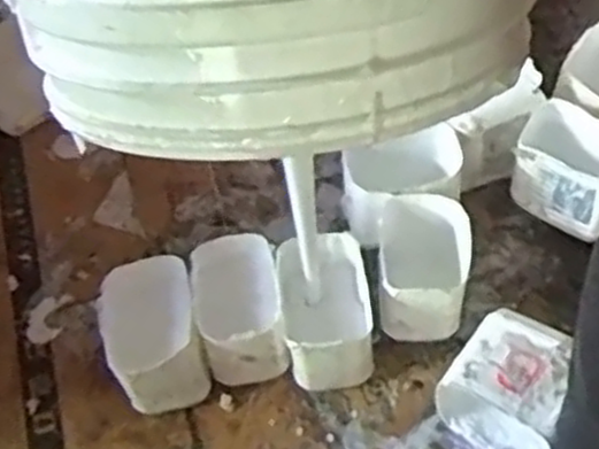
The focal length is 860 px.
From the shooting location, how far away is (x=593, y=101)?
3.892 ft

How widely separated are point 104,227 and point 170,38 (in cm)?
87.1

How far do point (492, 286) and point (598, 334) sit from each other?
0.524 metres

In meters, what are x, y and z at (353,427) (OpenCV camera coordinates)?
(0.067, 0.252, 1.055)

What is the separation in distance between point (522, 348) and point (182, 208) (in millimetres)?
546

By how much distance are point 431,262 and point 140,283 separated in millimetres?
396

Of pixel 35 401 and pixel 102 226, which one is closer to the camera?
pixel 35 401

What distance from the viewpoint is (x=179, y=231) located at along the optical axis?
1.251 meters

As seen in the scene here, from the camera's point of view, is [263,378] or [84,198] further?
[84,198]

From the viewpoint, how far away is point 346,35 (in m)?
0.436

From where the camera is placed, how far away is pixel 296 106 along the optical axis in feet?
1.492

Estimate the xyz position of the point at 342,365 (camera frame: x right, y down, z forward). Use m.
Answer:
(0.052, 0.172, 1.039)

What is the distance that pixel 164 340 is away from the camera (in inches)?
39.06

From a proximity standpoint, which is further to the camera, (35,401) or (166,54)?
(35,401)

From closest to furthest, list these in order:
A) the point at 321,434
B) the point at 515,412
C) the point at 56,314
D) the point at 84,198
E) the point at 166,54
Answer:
the point at 166,54
the point at 515,412
the point at 321,434
the point at 56,314
the point at 84,198

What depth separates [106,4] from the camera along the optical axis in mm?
447

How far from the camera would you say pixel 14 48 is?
4.275 feet

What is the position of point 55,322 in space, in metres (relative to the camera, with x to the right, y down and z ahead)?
(-0.330, 0.132, 1.166)

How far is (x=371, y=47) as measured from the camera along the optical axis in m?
0.442

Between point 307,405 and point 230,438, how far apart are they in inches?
4.10

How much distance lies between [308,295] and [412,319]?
0.437ft

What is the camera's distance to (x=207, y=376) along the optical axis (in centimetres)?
105.8

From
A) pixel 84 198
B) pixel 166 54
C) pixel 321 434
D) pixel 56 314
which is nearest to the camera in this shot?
pixel 166 54
